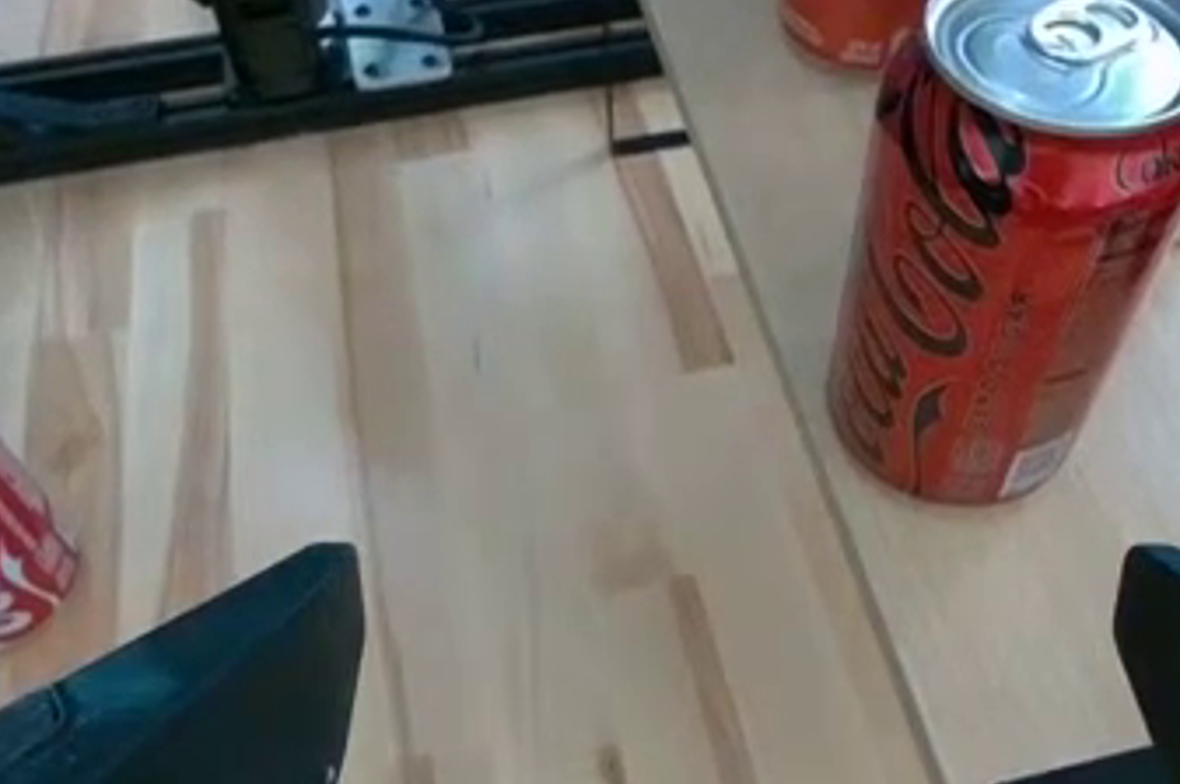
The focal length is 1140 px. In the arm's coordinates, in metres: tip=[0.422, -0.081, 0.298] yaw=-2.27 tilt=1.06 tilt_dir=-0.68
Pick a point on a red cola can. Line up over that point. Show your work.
Red cola can: at (1045, 124)
Spot straight below the gripper: below the image
Gap right in the image: about 0.055 m
Gap up in the image: about 0.107 m
Image right, in the arm's axes = (cos(yaw), sin(yaw)) = (cos(-2.27), sin(-2.27)) = (-0.644, -0.765)
Image up, in the arm's axes = (-sin(yaw), cos(yaw)) = (0.765, -0.644)
Move = gap right * image right + gap up * image up = 0.055 * (-0.644, -0.765) + 0.107 * (0.765, -0.644) = (0.046, -0.111) m
New position = tip + move = (0.422, -0.081) + (0.046, -0.111) = (0.468, -0.192) m
Distance to move = sqrt(0.046^2 + (-0.111)^2) = 0.120 m
Already lined up (within 0.02 m)? 0.120 >= 0.02, so no
